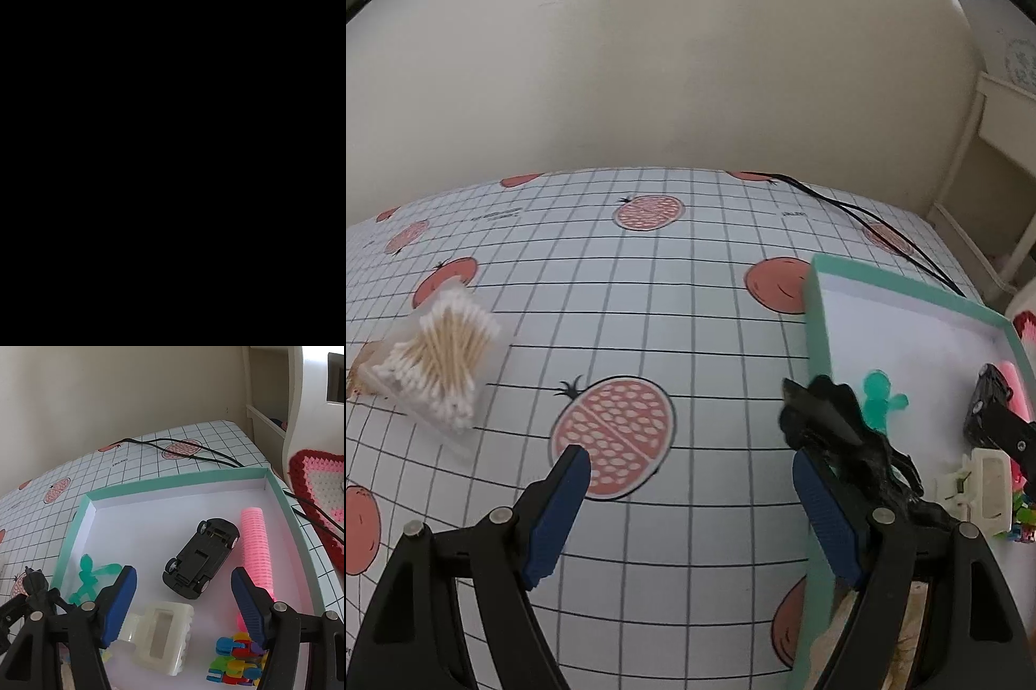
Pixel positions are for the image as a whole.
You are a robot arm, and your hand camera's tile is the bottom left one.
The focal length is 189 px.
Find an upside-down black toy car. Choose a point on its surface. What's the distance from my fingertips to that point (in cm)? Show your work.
Where the fingertips would meet: pixel (183, 571), depth ≈ 12.9 cm
Upside-down black toy car: pixel (200, 558), depth ≈ 14.0 cm
Forward = object depth − fingertip depth = 14.0 − 12.9 = 1.1 cm
Right of the fingertips ≈ 1.3 cm
Down from the fingertips ≈ -0.7 cm
Total distance = √(forward² + right² + down²) = √(1.1² + 1.3² + (-0.7)²) = 1.8 cm
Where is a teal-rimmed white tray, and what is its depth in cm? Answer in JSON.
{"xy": [179, 479], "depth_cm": 21.4}
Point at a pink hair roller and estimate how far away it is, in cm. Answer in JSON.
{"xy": [256, 545], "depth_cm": 14.1}
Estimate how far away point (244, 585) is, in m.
0.09
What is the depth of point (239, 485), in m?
0.21
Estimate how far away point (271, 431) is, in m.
0.32
